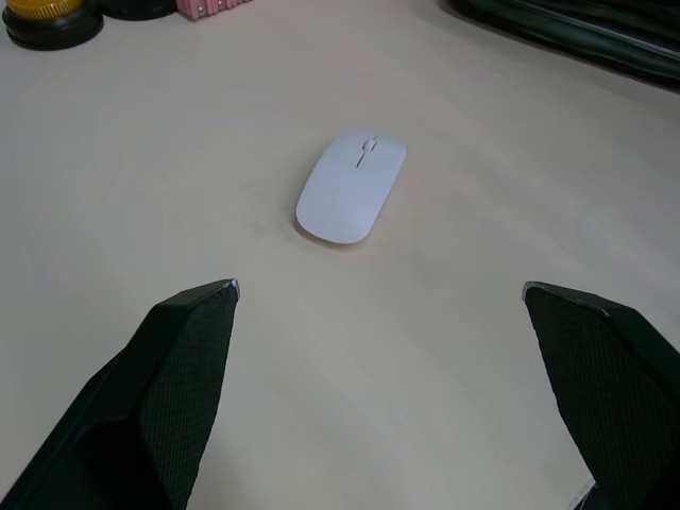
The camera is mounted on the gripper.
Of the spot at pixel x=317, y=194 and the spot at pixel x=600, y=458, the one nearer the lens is the spot at pixel x=600, y=458.
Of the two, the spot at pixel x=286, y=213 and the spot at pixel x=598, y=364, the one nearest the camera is the spot at pixel x=598, y=364.
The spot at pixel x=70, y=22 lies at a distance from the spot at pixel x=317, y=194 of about 33 cm.
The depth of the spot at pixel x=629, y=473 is 6 cm.
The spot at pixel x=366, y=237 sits 27 cm from the camera.
